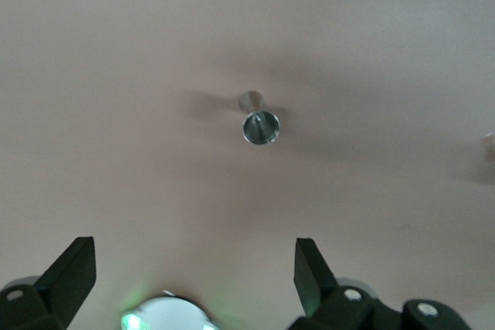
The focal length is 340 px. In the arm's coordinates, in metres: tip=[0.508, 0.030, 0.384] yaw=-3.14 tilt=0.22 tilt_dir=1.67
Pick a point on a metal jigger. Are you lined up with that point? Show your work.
Metal jigger: pixel (261, 125)
Spot straight below the gripper: (204, 94)
Error right in the picture: about 0.075 m
Error up in the picture: about -0.020 m
Picture right, in the arm's axes = (cos(yaw), sin(yaw)) = (cos(-3.14), sin(-3.14)) = (-1.000, -0.002)
Picture up, in the arm's axes = (-sin(yaw), cos(yaw)) = (0.002, -1.000)
Move = error right * picture right + error up * picture up = 0.075 * (-1.000, -0.002) + (-0.020) * (0.002, -1.000) = (-0.075, 0.020) m
Goal = tip + move = (0.508, 0.030) + (-0.075, 0.020) = (0.433, 0.050) m
Length of the move = sqrt((-0.075)^2 + 0.020^2) = 0.078 m
Lined up (within 0.02 m)? 0.078 >= 0.02, so no
